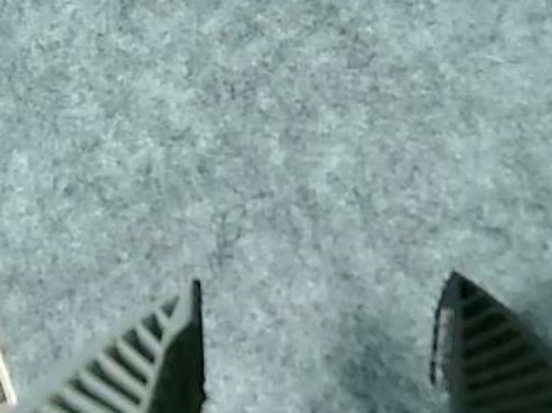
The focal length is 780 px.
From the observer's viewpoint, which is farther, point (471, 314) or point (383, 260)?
point (383, 260)

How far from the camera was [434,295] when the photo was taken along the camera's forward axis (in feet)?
0.477

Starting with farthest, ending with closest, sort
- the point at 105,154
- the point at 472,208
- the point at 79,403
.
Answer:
the point at 105,154
the point at 472,208
the point at 79,403

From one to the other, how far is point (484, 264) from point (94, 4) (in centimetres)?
10.8

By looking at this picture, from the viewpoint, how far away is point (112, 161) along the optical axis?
0.573 feet

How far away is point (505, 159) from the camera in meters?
0.146

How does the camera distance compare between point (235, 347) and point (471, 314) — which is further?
point (235, 347)

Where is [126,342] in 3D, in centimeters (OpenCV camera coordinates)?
(-2.1, 1.9, 11.1)

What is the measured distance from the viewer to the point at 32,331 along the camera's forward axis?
6.78 inches

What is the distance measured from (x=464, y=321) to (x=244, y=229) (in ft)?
0.198

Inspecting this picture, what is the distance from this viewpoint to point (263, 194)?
0.161 metres

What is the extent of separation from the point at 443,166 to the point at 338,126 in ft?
0.075

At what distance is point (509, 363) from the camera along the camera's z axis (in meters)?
0.102

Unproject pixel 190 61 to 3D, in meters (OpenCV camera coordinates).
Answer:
(-0.019, -0.032, 0.173)

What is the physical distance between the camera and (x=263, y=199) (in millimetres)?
161

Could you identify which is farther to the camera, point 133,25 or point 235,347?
point 133,25

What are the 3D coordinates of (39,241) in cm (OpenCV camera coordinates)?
(-5.3, 0.8, 17.7)

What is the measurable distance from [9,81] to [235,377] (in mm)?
91

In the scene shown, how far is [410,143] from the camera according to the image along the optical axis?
152 mm

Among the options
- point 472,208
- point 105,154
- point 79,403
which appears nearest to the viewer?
point 79,403

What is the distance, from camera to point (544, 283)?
13.9cm

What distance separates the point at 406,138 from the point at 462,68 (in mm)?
17

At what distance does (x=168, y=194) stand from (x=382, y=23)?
0.189 feet
